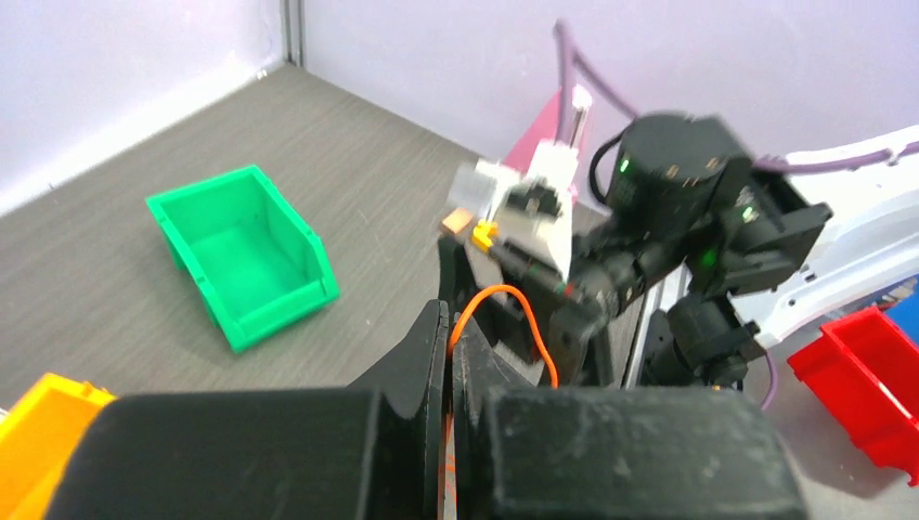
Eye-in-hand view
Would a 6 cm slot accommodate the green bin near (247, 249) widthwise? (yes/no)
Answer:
no
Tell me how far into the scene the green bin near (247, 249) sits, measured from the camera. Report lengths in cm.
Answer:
55.6 cm
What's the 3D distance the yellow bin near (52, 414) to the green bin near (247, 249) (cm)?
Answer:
24.6 cm
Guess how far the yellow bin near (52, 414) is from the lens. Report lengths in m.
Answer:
0.358 m
